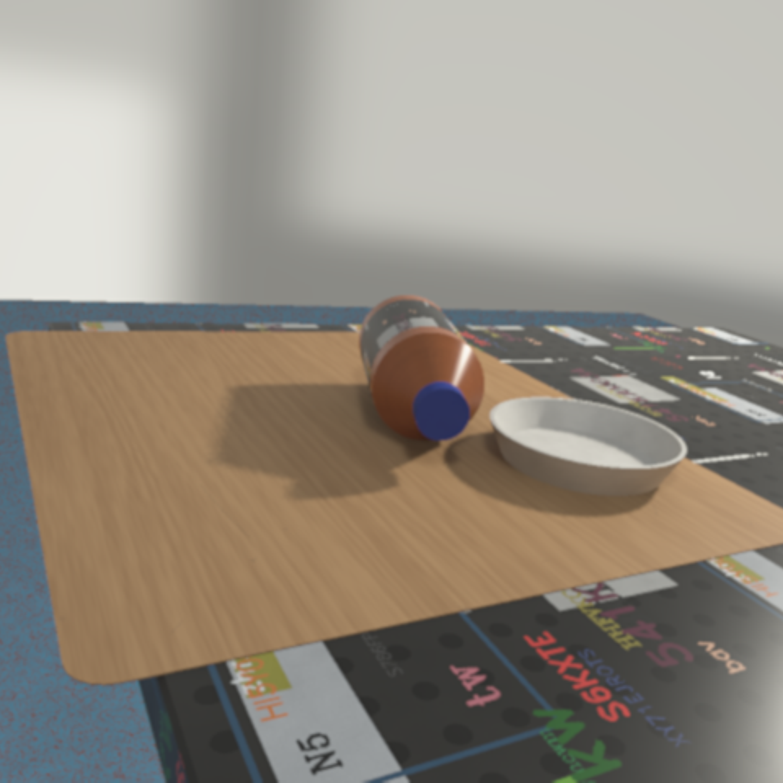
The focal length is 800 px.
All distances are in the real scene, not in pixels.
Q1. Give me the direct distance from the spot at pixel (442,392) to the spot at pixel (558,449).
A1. 4.1 inches

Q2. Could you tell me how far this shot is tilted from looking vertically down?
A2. 73 deg

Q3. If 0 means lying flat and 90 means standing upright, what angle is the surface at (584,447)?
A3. 0 deg

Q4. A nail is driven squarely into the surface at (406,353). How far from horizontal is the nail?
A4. 41 deg

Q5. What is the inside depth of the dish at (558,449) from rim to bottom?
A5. 0.7 inches

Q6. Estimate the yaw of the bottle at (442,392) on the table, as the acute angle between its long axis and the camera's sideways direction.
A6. 84 deg

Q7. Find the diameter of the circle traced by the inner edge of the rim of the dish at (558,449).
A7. 4.5 inches

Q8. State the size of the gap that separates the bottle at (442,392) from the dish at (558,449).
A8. 0.3 inches

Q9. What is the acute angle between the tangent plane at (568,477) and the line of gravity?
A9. 26 deg

